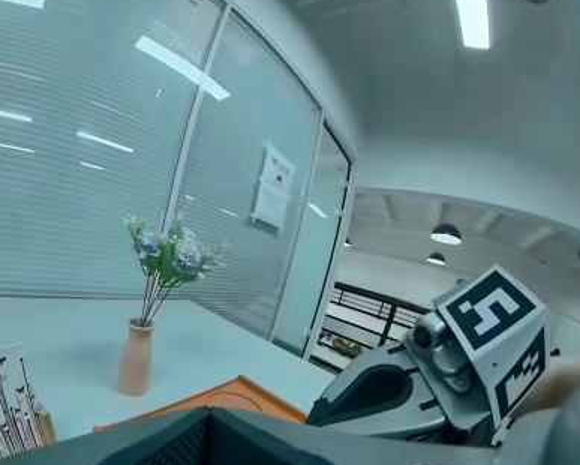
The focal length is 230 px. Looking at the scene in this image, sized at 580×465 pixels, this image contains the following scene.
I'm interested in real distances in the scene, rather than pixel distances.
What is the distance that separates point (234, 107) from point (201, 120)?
26.0 cm

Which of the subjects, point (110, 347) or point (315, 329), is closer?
point (110, 347)

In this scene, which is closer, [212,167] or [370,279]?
[212,167]

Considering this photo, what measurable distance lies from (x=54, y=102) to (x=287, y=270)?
5.613 ft

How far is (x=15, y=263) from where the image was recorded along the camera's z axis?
37.6 cm

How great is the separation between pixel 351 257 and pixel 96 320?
3945 millimetres

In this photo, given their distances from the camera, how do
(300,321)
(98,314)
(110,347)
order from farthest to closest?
(300,321) > (98,314) > (110,347)

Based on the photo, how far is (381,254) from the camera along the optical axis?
380.4 centimetres

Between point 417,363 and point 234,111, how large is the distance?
1.336 meters

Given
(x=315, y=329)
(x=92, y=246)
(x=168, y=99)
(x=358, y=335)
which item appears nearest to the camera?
(x=92, y=246)

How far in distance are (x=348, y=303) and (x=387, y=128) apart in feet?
7.710

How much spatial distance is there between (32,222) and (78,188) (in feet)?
0.657

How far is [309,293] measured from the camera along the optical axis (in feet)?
7.898

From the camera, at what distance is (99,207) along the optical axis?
0.636 metres

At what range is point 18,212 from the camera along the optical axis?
0.395m

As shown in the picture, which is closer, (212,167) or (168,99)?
(168,99)

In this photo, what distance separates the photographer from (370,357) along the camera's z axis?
0.200m

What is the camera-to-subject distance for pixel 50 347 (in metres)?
0.249

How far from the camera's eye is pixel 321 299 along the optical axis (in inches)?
105.17

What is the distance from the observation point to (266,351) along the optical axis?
63.9 cm

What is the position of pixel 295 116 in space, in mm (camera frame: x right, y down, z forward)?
(76, -866, 1725)

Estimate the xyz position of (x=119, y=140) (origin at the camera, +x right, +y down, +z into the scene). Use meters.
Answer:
(-0.594, -0.386, 0.687)

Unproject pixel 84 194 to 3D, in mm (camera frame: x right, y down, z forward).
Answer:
(-683, -179, 589)
